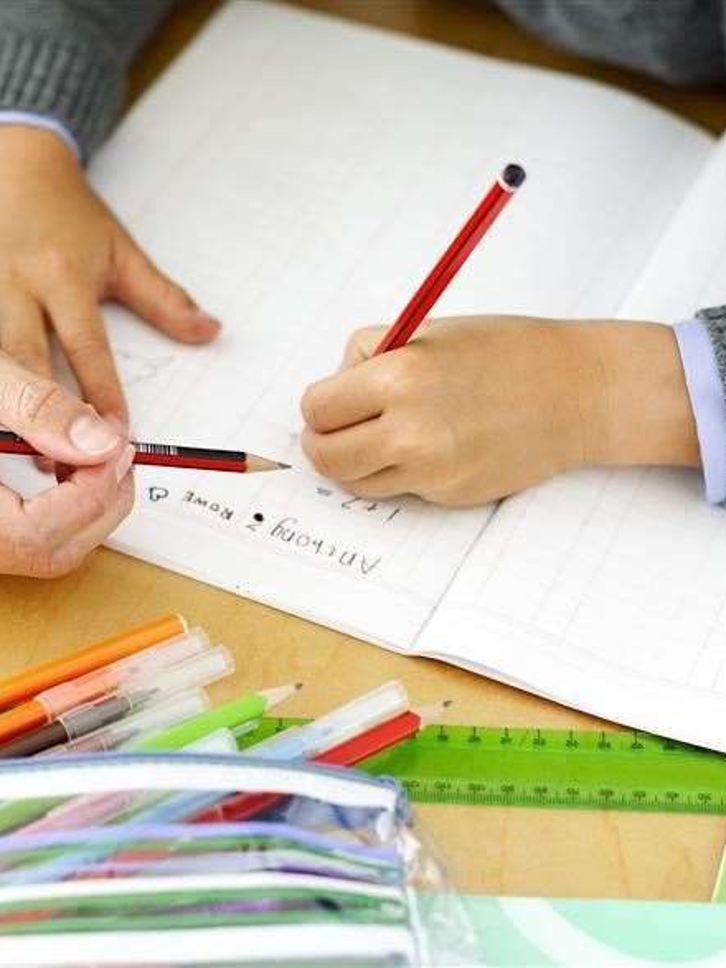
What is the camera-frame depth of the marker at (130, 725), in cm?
65.1
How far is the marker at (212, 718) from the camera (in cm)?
64.0
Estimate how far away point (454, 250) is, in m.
0.689
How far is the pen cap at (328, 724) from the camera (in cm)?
65.8
